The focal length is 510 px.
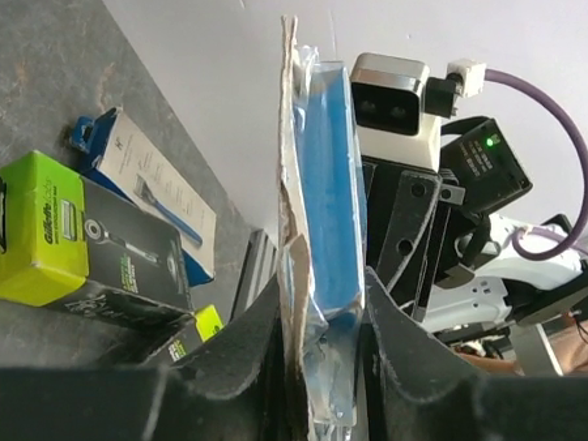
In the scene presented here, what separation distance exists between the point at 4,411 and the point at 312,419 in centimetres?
7.9

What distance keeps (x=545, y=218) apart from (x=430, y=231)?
27.08 inches

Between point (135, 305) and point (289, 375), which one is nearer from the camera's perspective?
point (289, 375)

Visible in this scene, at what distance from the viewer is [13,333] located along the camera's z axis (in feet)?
1.24

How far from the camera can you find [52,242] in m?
0.37

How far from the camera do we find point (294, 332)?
0.10 metres

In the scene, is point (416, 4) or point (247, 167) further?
point (247, 167)

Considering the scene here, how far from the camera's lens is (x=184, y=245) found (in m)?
0.58

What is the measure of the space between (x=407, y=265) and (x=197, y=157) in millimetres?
569

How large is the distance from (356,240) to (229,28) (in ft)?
2.33

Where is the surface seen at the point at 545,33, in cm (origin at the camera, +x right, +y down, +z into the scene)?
(38.2, -28.5, 74.1)

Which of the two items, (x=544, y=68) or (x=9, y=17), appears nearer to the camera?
(x=9, y=17)

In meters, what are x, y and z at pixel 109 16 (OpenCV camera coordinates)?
(-0.254, -0.282, 0.718)

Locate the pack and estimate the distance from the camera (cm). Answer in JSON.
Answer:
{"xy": [326, 182], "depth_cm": 12.2}

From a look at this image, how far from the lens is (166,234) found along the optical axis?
1.707ft

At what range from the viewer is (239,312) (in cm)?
10.5

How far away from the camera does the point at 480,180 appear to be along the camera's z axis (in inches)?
13.63

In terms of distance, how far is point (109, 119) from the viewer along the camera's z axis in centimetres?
55.3
